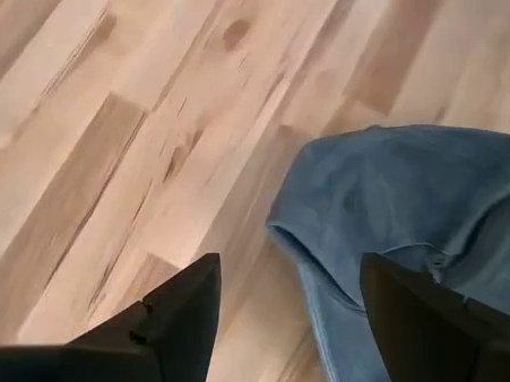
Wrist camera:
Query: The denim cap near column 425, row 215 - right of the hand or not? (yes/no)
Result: yes
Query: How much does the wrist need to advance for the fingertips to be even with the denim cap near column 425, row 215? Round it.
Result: about 0.17 metres
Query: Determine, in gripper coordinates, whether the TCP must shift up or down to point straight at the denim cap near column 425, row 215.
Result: down
